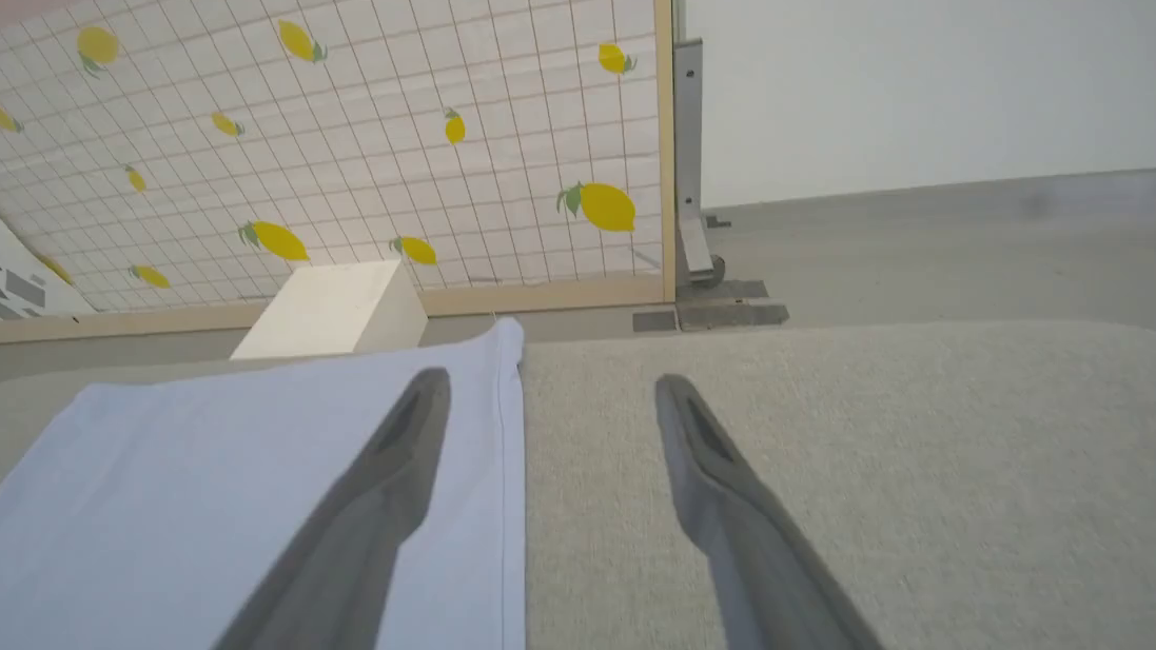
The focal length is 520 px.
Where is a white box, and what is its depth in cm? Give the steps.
Pixel: (345, 309)
Edge pixels: (260, 316), (421, 302)
Size in pixels = √((421 - 260)² + (316 - 302)²) = 162 px
Physical size ≈ 26.9 cm
Distance = focal length × physical size / size in pixels = 520 × 26.9 / 162 = 86.3 cm
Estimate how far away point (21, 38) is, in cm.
71.1
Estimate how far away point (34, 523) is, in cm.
32.6
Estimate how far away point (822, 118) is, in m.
0.819
